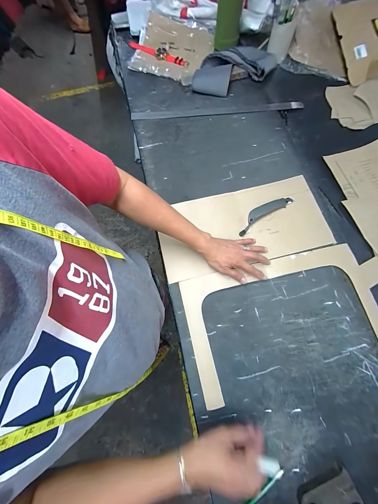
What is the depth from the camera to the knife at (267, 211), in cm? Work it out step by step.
Edges: (238, 235), (291, 198)
Physical size across the line of sight: about 18.7 cm
Size in pixels = sqrt((291 - 238)^2 + (235 - 198)^2) = 65 px
Focal length: about 200 px
Distance from the camera = focal length * physical size / size in pixels = 200 * 18.7 / 65 = 57.5 cm
